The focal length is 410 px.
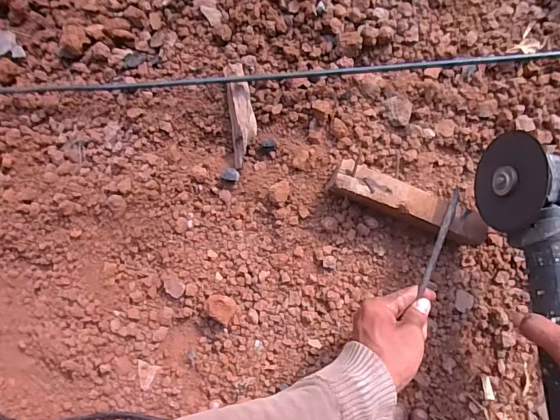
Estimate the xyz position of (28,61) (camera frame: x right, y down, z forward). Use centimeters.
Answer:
(-35.5, -21.0, 58.4)

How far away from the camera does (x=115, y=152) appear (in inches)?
22.11

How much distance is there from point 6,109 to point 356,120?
0.48 meters

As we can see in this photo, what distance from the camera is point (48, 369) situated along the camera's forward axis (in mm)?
544

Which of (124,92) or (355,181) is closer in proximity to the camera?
(355,181)

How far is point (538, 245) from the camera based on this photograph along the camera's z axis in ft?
1.27

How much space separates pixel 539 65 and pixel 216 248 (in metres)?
0.49

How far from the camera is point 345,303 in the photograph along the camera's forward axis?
0.52 metres

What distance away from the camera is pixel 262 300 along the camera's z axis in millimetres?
533

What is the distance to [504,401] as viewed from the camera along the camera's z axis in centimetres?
50.3

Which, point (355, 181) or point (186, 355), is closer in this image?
point (355, 181)

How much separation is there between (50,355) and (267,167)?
376 mm

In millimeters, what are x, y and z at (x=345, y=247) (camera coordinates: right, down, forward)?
(83, 48, 529)

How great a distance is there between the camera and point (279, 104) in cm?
54.4

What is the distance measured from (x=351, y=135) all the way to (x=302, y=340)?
0.879 feet

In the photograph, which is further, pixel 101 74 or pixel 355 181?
pixel 101 74

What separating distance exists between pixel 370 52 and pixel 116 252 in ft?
1.41

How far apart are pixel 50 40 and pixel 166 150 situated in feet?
0.79

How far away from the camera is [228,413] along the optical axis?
35.4cm

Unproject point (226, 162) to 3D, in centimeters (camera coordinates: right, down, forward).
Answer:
(-7.2, -6.4, 55.8)

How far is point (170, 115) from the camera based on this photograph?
0.55m
